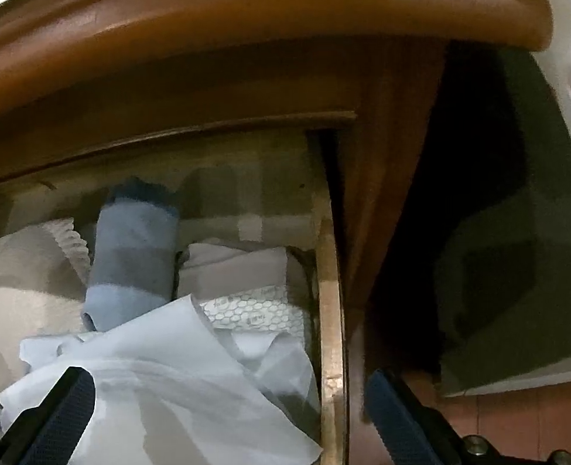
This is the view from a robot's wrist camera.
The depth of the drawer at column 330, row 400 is 0.15 metres.
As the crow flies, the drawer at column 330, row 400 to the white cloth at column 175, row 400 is 0.07 metres.
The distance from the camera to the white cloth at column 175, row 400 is 0.12 metres.
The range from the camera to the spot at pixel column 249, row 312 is 0.20 metres.
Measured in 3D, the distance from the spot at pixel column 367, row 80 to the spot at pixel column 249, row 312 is 0.14 metres.
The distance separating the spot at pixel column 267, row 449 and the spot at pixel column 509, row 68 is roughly 0.27 metres.
